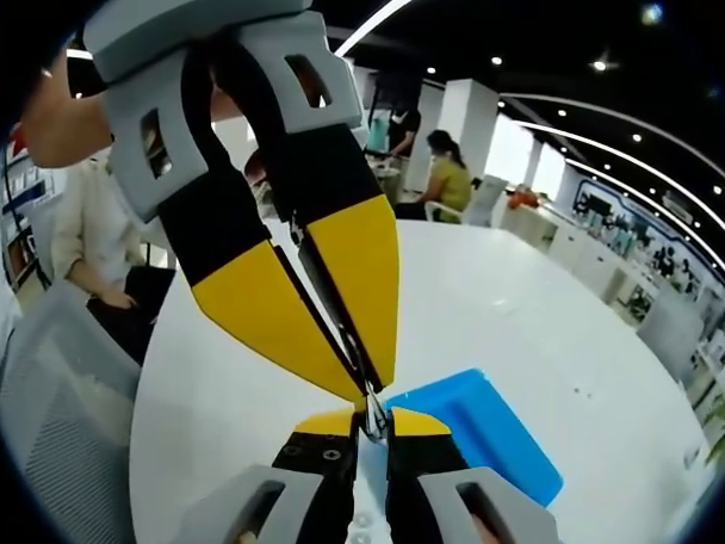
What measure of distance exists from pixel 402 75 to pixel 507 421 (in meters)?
1.898

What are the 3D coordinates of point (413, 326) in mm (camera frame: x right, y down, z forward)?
(75, 80, 362)

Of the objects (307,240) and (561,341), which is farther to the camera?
(561,341)

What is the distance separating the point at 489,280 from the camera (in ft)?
1.745

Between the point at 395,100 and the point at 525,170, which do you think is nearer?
the point at 395,100

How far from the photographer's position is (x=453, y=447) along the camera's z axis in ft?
0.204

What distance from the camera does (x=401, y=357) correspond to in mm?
305

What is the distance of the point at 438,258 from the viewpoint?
1.918ft

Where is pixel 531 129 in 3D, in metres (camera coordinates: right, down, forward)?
(3.348, -2.948, 3.650)

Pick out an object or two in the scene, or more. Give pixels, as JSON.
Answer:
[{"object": "tweezers", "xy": [373, 418]}]

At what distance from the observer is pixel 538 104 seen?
8.678ft

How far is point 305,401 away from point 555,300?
624 millimetres

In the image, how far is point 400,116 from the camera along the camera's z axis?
82.87 inches

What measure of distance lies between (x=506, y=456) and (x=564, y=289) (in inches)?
25.14

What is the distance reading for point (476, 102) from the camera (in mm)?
2842

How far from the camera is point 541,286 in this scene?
0.564 meters

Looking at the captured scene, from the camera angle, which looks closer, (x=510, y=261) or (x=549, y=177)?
(x=510, y=261)

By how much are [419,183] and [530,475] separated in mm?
4086
